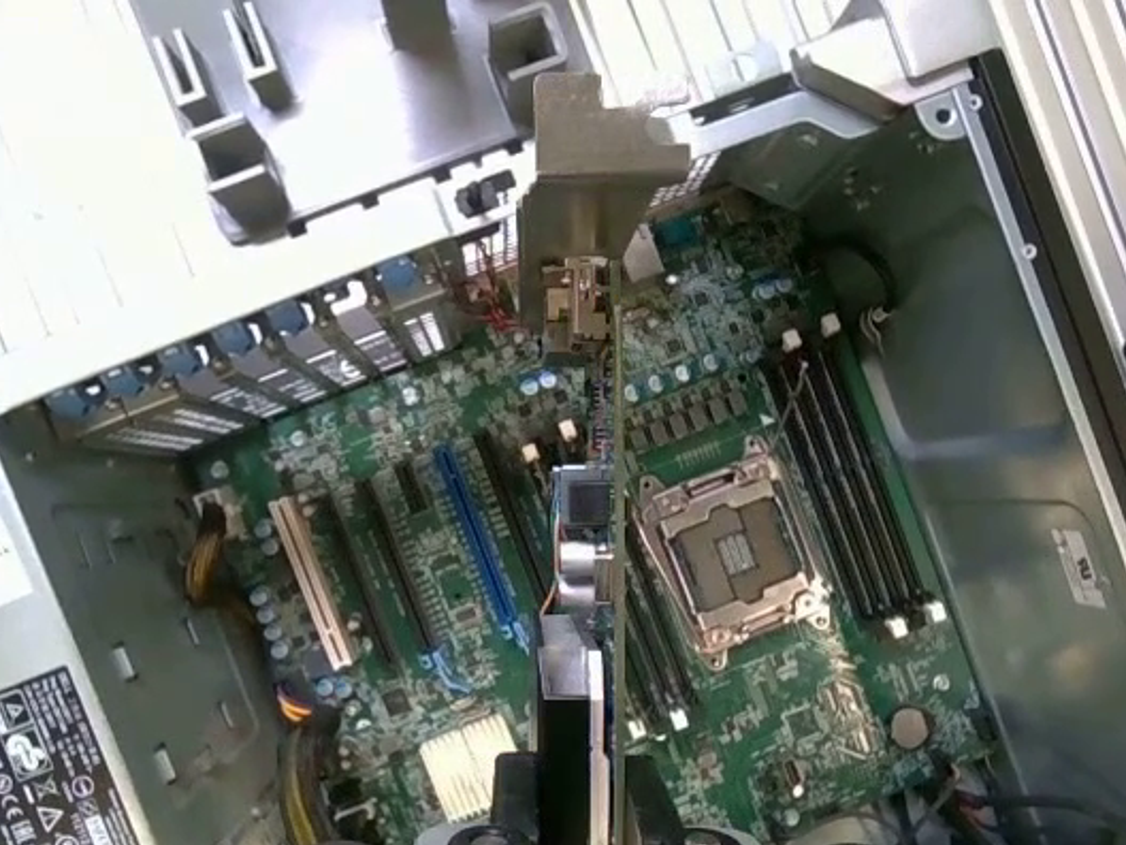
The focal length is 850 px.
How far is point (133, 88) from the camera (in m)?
0.423
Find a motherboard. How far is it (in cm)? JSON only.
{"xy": [802, 688], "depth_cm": 41.6}
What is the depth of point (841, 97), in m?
0.272
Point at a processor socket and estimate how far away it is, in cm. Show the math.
Position in the image: (726, 543)
Edge pixels: (702, 478), (765, 630)
Size in the image = sqrt((765 - 702)^2 + (630 - 478)^2) = 165 px
Actual size ≈ 8.0 cm
Distance = focal length * actual size / size in the image = 850 * 8.0 / 165 = 41.2 cm
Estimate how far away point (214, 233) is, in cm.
42.6
